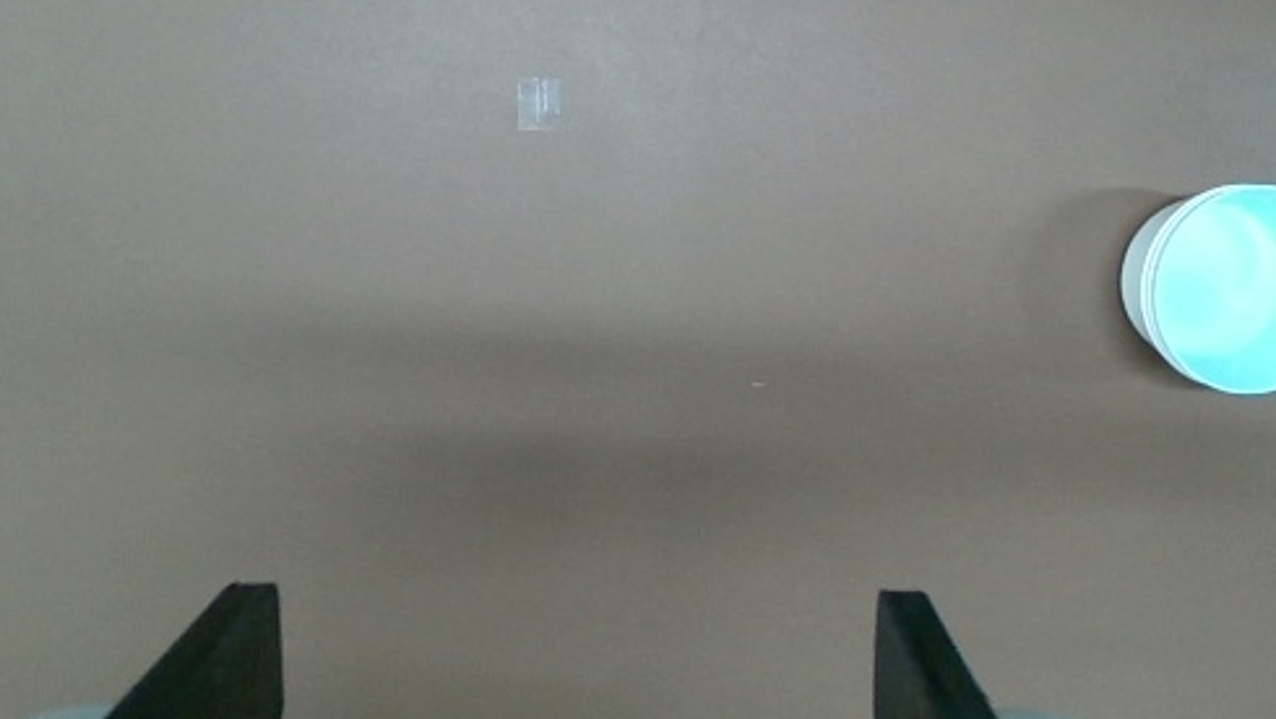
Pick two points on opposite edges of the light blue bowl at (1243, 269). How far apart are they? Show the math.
True span ≈ 12.1 cm
Opposite edges: (1238, 186), (1238, 392)
Span in the image = 392 - 186 = 206 px
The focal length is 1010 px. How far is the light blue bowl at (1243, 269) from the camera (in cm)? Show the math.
Distance = focal length · true span / span in the image = 1010 · 12.1 / 206 = 59.3 cm
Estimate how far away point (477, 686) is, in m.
0.60
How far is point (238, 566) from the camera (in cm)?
59.0
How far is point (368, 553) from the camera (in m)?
0.59
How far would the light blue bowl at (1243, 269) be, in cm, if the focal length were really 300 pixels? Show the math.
Distance = focal length · true span / span in the image = 300 · 12.1 / 206 = 17.6 cm
